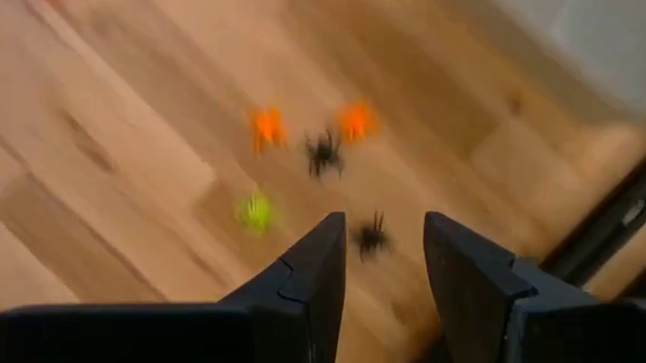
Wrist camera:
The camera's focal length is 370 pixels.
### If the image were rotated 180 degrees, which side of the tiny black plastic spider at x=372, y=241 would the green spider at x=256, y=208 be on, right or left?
Right.

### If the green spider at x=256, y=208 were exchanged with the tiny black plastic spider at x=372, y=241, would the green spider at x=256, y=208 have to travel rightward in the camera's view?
Yes.

